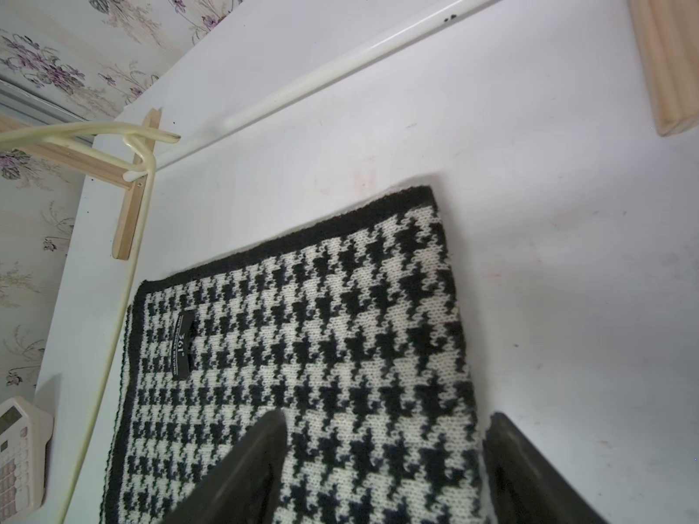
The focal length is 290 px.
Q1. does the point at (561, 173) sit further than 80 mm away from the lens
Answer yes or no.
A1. yes

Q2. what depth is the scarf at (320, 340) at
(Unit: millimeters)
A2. It's roughly 192 mm from the lens.

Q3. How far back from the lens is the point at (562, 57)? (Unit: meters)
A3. 0.160 m.

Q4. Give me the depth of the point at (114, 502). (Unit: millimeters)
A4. Roughly 292 mm.

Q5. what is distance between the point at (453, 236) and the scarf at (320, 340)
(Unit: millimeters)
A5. Straight line: 105 mm.

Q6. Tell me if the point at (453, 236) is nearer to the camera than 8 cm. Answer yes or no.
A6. no

